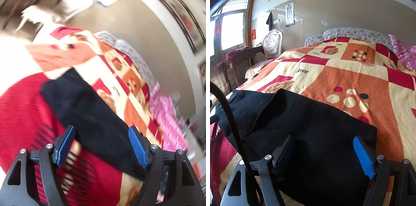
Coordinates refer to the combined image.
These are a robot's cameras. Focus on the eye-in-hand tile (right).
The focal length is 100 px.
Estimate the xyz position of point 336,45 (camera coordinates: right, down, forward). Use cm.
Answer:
(19.7, -53.9, 76.6)

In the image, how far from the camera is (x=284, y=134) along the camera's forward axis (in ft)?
0.369

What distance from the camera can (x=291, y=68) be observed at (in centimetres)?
40.8

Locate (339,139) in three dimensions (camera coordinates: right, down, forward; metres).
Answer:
(0.030, 0.042, 0.104)

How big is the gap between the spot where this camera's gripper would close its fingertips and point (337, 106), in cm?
9.6

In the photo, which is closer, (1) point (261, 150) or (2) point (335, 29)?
(1) point (261, 150)

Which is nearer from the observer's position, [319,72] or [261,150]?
[261,150]

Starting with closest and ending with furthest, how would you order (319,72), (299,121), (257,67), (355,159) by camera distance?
(355,159)
(299,121)
(319,72)
(257,67)

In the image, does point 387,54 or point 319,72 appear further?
point 387,54

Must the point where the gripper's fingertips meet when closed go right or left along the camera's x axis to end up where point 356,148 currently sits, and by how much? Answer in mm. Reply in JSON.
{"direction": "right", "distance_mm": 32}

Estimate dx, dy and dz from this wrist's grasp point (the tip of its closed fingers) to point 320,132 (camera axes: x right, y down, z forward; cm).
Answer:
(-0.6, -1.3, -1.4)

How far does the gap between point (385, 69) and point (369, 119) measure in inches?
10.71

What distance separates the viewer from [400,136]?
0.116 m

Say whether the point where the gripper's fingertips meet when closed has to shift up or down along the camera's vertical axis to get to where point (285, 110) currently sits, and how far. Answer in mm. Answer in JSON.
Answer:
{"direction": "up", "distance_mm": 38}

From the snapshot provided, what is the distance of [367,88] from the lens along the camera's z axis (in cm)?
26.0

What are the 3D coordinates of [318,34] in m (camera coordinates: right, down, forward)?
(0.052, -1.053, 1.218)

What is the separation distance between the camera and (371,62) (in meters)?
0.594

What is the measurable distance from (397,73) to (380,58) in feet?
1.628

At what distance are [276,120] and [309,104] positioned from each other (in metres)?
0.053

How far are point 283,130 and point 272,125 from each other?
0.85 inches

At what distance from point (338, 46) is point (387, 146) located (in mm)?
875

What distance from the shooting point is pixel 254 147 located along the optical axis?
100 millimetres

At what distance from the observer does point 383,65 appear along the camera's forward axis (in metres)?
0.592

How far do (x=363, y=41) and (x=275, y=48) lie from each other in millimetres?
1353

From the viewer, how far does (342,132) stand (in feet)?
0.361

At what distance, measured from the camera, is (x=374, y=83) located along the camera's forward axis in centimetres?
27.0

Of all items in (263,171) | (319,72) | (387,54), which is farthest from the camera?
(387,54)
